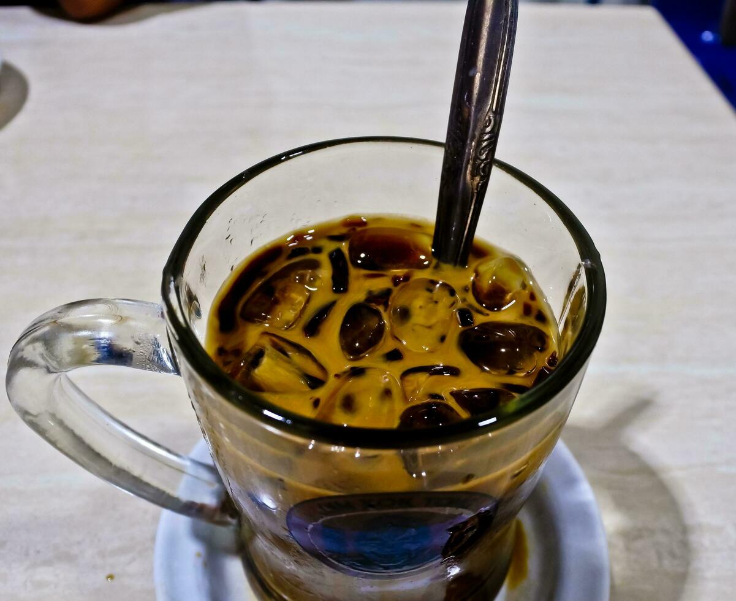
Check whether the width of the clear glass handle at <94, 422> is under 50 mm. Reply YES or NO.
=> YES
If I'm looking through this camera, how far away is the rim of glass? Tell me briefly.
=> Looks like 191 mm.
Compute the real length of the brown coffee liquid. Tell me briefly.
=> Maybe 74 mm.
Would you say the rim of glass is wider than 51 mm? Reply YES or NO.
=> YES
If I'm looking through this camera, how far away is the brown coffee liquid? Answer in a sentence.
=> The depth is 242 mm.
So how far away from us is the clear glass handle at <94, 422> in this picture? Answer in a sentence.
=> Its depth is about 241 mm.
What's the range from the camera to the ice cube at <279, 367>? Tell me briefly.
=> Roughly 228 mm from the viewpoint.
